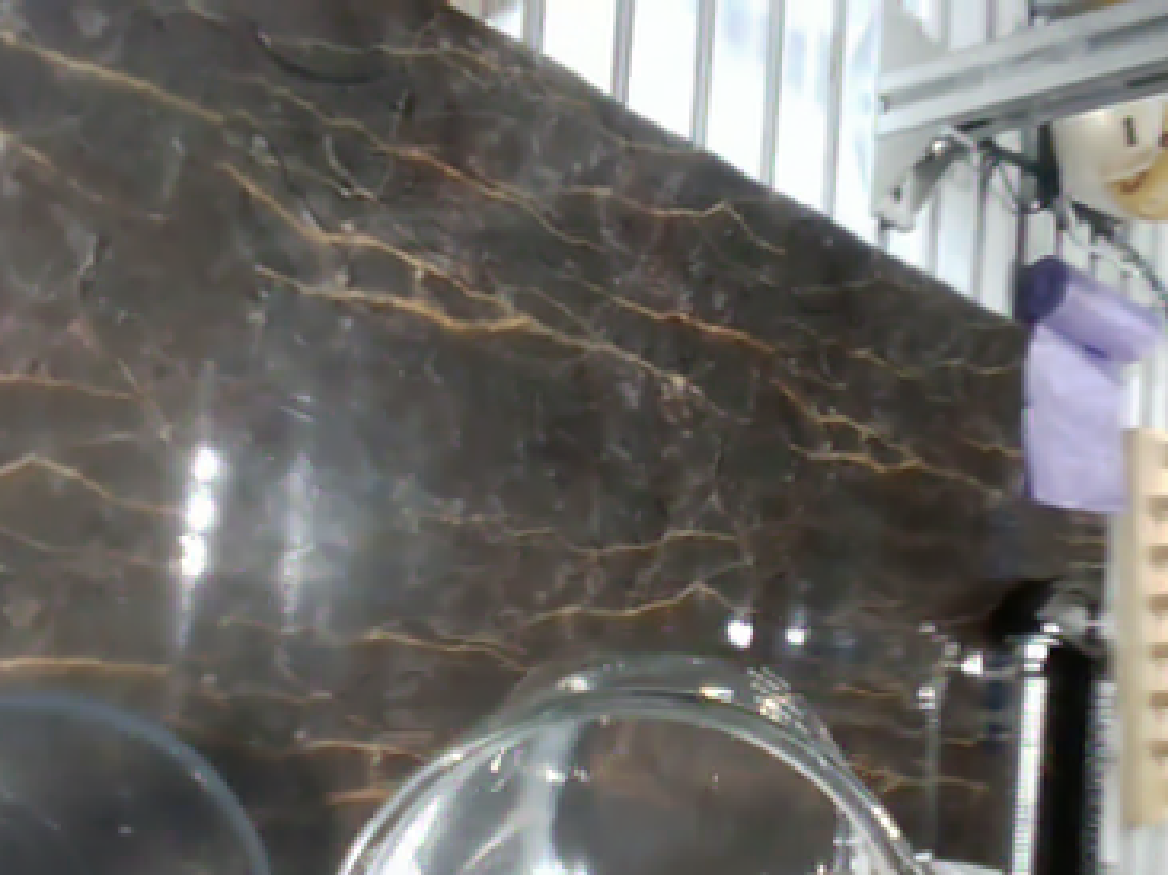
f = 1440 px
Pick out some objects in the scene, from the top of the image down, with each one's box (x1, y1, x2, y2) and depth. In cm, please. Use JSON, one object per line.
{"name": "purple cloth", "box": [1018, 255, 1162, 364], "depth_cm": 75.3}
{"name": "purple cloth", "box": [1024, 326, 1127, 514], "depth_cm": 79.6}

